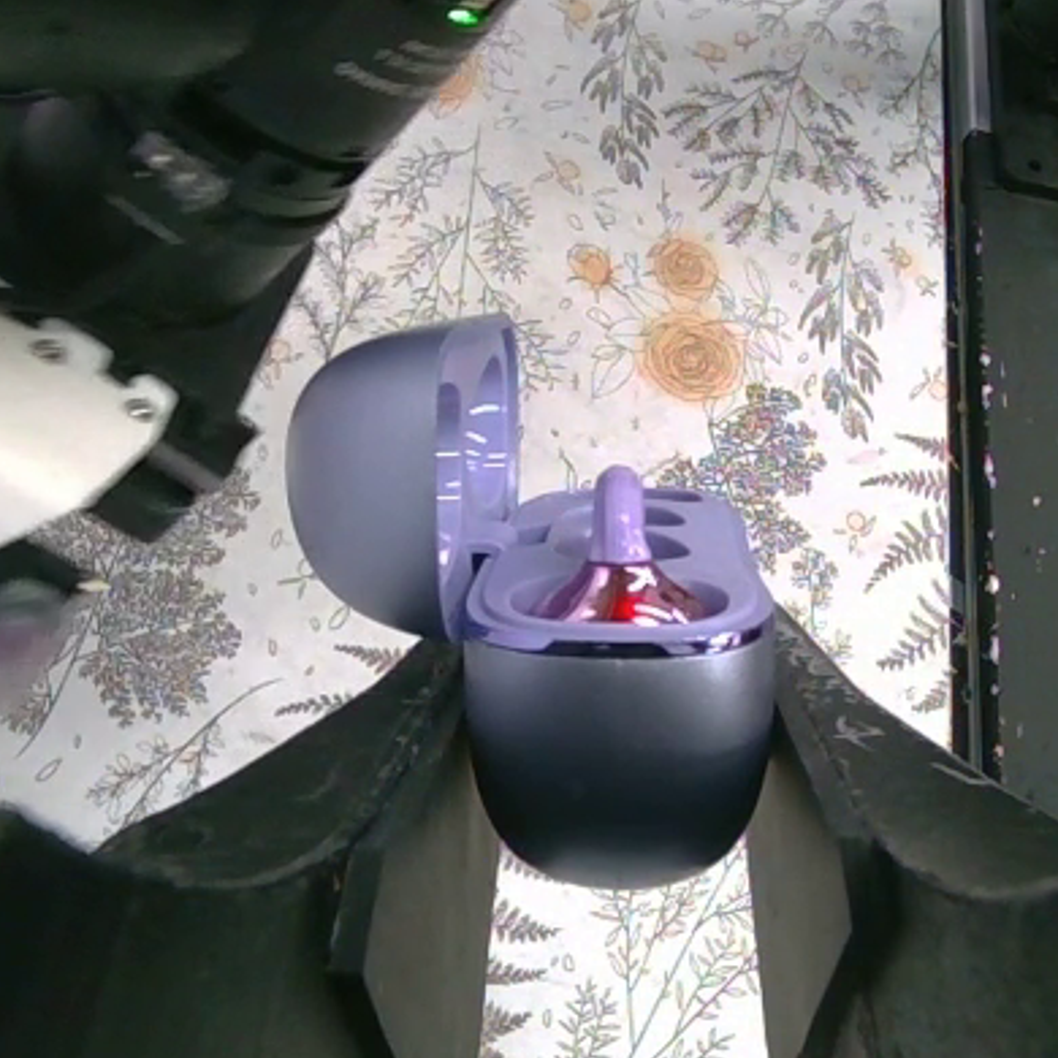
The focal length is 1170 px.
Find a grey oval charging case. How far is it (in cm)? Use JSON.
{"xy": [614, 709], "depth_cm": 9.2}
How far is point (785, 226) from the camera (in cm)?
49.9
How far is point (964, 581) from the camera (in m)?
0.451
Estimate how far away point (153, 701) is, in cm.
37.2
